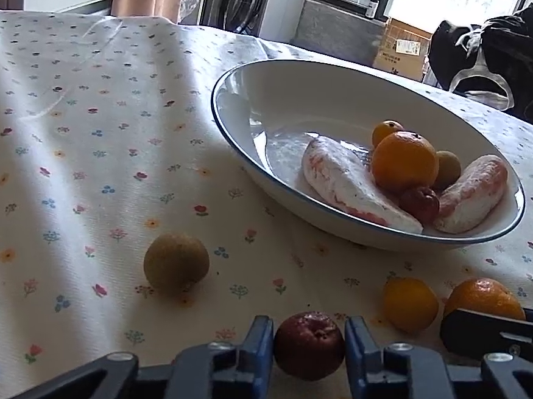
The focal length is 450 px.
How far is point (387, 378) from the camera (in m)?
0.099
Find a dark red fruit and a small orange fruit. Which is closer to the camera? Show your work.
Dark red fruit: pixel (307, 350), depth ≈ 13.2 cm
Small orange fruit: pixel (409, 298), depth ≈ 19.7 cm
Depths: 13.2 < 19.7
Answer: dark red fruit
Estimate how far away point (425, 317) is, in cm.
19.7
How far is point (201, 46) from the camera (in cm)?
40.0
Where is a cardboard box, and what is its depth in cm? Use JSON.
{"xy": [402, 53], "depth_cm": 232.2}
